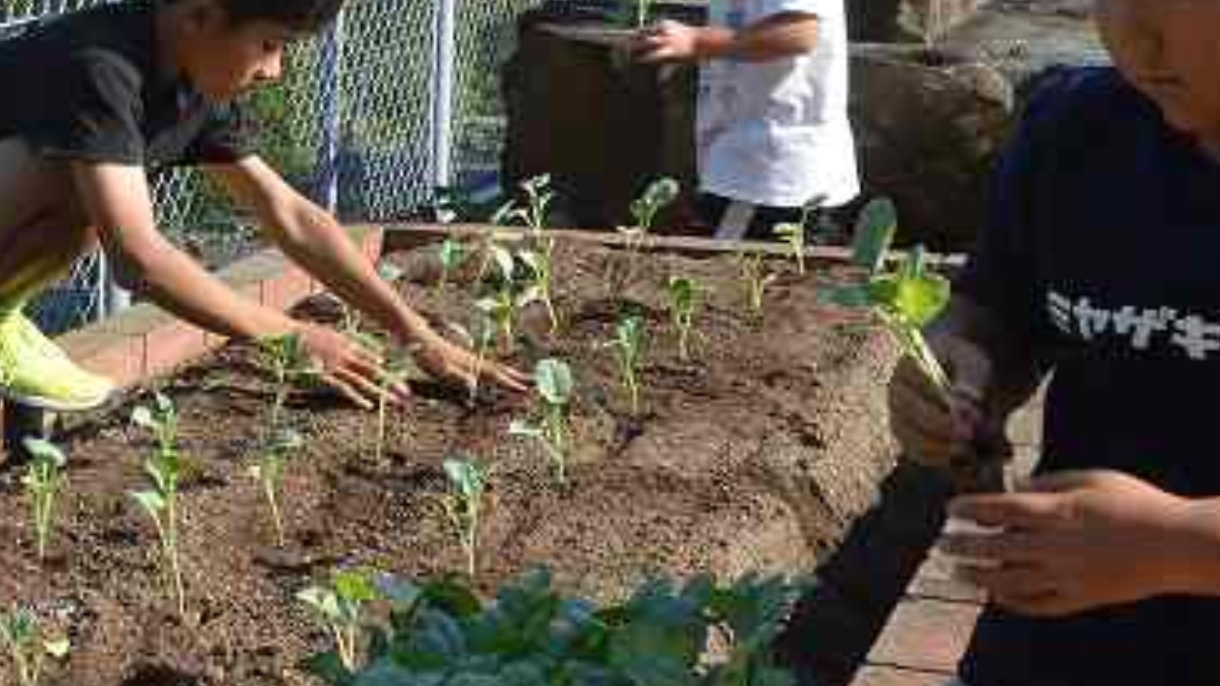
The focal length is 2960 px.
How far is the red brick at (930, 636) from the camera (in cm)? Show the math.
Edges: (868, 661), (979, 609)
Actual span ≈ 15.8 cm
Apparent span = √((979 - 868)² + (661 - 609)²) = 123 px
Distance = focal length · actual span / apparent span = 2960 · 15.8 / 123 = 380.2 cm
